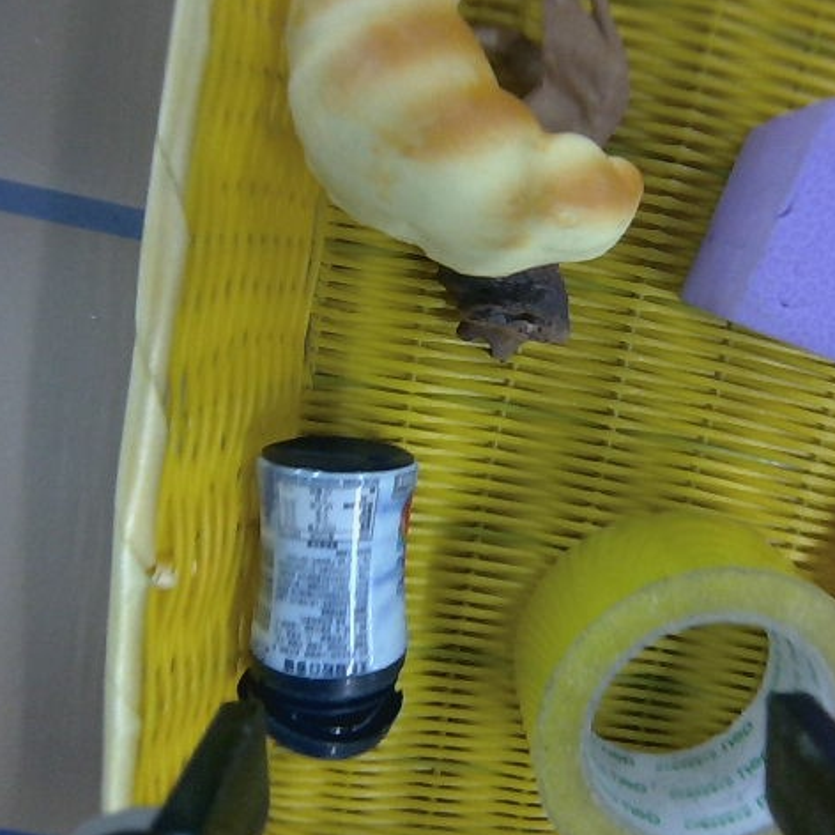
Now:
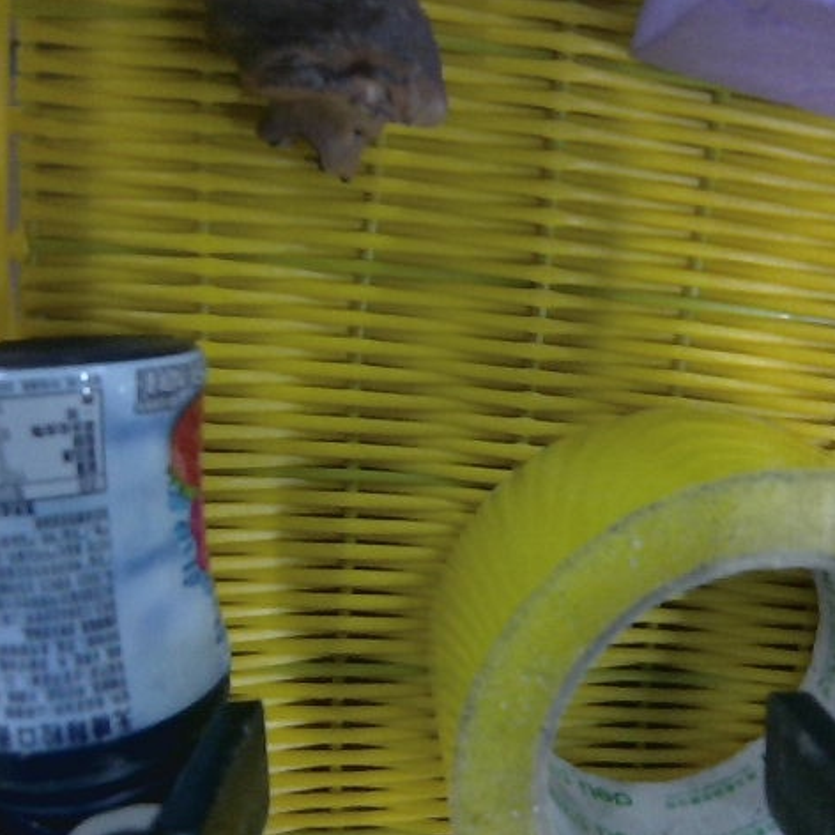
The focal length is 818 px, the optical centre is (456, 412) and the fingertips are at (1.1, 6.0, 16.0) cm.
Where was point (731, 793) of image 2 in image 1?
[699, 765]
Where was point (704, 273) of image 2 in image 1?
[713, 429]
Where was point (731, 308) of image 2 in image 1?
[728, 452]
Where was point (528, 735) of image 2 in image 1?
[582, 702]
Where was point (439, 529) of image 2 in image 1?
[529, 572]
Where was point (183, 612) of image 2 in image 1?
[394, 609]
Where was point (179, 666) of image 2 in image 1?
[391, 639]
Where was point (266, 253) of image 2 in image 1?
[447, 394]
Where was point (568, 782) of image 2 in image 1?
[596, 743]
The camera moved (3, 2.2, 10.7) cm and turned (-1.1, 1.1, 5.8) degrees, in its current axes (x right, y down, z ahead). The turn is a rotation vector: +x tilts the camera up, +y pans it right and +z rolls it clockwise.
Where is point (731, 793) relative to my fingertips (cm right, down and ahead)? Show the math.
In image 1: (699, 765)
Lens distortion: small
With the camera's turn undone = (699, 765) rotated by (1.1, -1.1, -5.8) degrees = (713, 719)
Disparity in y = 719 − 793 = -74 px
Pixels from centre = 719 − 412 = 307 px
Depth = (focal length × move down − pixels from centre × move ahead) / disparity = (818 × 2.2 − 307 × 10.7) / (-74) = (1799.6 − 3284.9) / (-74) = -1485.3 / (-74) = 20.1 cm
Right of the camera = (x − centre x) × depth / focal length = (731 − 456) × 20.1 / 818 = 6.8 cm
Down from the camera = (y − centre y) × depth / focal length = (793 − 412) × 20.1 / 818 = 9.4 cm
Offset = (right, down, depth) − fingertips = (6.8, 9.4, 20.1) − (1.1, 6.0, 16.0) = (5.7, 3.4, 4.1) cm
Is that point where the fingertips would close? no
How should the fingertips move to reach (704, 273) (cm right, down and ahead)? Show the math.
In image 1: (713, 429)
Lens distortion: small
With the camera's turn undone = (713, 429) rotated by (1.1, -1.1, -5.8) degrees = (696, 388)
Disparity in y = 388 − 273 = 115 px
Pixels from centre = 388 − 412 = -24 px
Depth = (focal length × move down − pixels from centre × move ahead) / disparity = (818 × 2.2 − (-24) × 10.7) / 115 = (1799.6 − (-256.8)) / 115 = 2056.4 / 115 = 17.9 cm
Right of the camera = (x − centre x) × depth / focal length = (704 − 456) × 17.9 / 818 = 5.4 cm
Down from the camera = (y − centre y) × depth / focal length = (273 − 412) × 17.9 / 818 = -3.0 cm
Offset = (right, down, depth) − fingertips = (5.4, -3.0, 17.9) − (1.1, 6.0, 16.0) = (4.3, -9.0, 1.9) cm
Is that point where the fingertips would close? no
